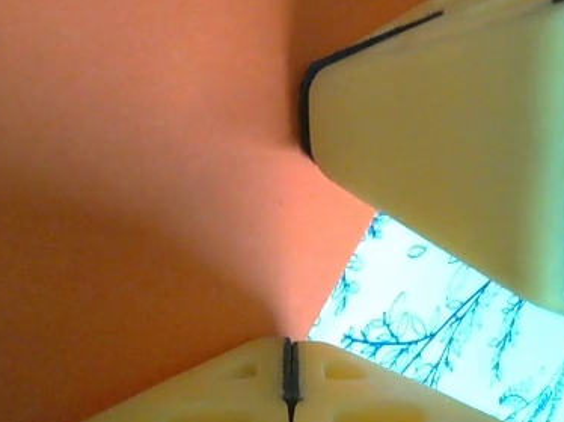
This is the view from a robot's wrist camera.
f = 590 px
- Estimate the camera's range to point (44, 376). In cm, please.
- approx. 7.3 centimetres
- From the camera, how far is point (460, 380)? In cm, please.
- approx. 13.9 centimetres
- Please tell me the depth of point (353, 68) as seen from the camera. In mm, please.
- approx. 75 millimetres
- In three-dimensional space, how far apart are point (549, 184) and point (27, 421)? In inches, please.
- approx. 2.6 inches
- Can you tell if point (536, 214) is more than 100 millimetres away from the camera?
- no
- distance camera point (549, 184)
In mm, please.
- approx. 60 millimetres
